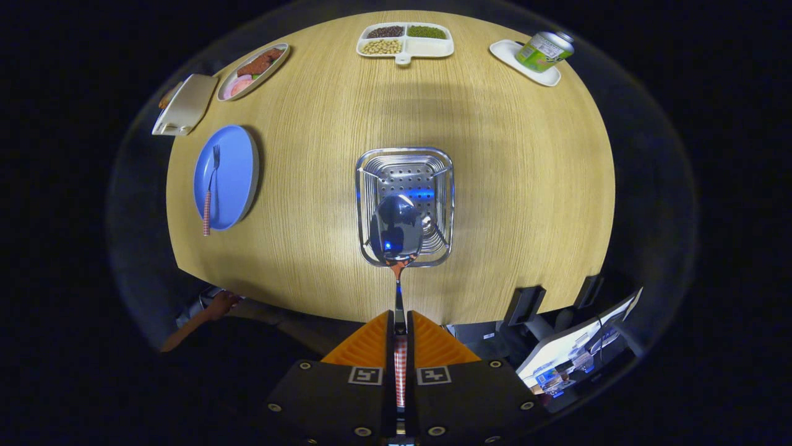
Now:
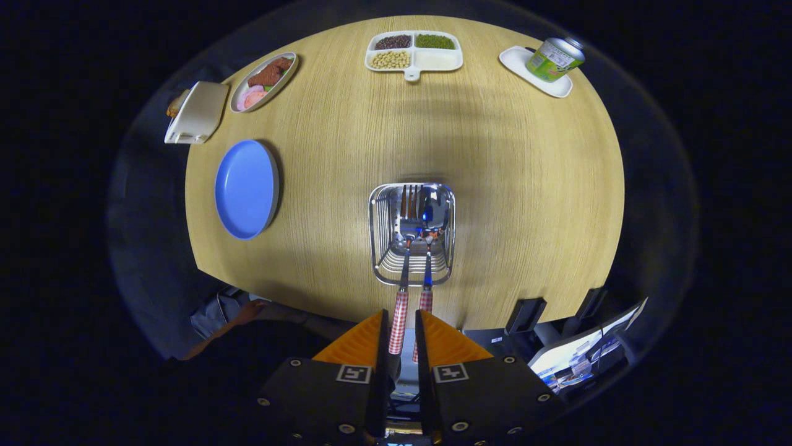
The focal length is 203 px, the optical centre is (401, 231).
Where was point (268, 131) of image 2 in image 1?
[252, 116]
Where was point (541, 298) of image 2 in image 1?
[539, 286]
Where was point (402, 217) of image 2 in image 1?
moved
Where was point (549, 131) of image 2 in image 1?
[538, 116]
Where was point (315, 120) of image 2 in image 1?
[301, 103]
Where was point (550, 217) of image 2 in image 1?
[544, 200]
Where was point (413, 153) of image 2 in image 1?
[401, 132]
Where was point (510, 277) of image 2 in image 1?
[506, 264]
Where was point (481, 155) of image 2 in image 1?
[472, 135]
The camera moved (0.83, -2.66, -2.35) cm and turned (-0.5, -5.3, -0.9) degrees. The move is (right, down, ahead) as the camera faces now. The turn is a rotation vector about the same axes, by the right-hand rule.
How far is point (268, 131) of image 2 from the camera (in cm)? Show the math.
Same point in image 1: (252, 116)
Lens distortion: too large to triangulate
Estimated depth ~ 27.6 cm
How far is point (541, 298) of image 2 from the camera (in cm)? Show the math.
Same point in image 1: (539, 286)
Lens distortion: too large to triangulate
Estimated depth ~ 26.4 cm
